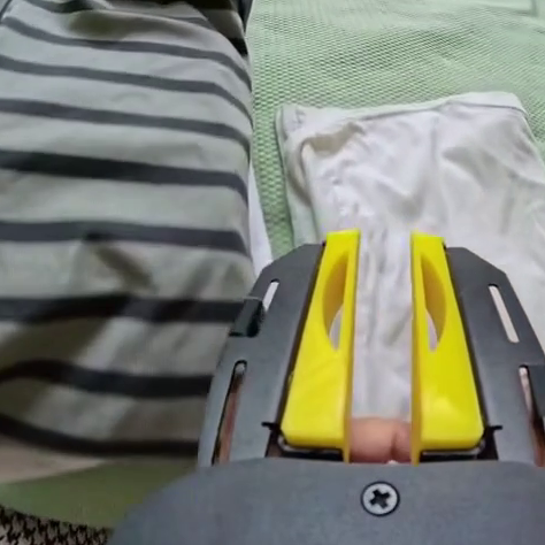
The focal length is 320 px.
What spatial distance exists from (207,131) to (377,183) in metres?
0.18

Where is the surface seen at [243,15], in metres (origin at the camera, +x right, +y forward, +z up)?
(-0.047, 0.250, 0.234)

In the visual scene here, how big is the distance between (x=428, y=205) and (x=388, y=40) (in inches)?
10.86

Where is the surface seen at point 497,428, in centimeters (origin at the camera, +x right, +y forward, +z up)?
(4.6, 5.4, -3.6)

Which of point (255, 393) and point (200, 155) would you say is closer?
point (255, 393)

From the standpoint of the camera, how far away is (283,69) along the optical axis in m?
0.35

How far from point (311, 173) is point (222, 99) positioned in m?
0.12

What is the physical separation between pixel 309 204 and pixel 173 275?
0.17m

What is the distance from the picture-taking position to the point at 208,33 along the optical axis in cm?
22.2

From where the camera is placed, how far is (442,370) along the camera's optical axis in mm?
68

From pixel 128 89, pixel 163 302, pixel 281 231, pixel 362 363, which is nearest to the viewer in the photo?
pixel 163 302

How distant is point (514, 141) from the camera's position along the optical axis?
0.29 metres

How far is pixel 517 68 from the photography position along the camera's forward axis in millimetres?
342

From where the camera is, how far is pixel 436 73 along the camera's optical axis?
1.118ft

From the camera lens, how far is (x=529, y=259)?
0.25m

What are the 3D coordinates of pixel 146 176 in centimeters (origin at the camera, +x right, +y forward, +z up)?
(-7.3, 17.6, 5.1)

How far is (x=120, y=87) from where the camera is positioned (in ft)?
0.62

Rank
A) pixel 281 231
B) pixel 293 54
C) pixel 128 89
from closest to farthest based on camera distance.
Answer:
1. pixel 128 89
2. pixel 281 231
3. pixel 293 54

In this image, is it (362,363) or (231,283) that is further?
(362,363)

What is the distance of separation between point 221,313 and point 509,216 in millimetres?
298

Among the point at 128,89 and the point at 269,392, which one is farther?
the point at 128,89

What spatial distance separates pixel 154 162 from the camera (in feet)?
0.59

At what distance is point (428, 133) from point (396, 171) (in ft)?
0.23
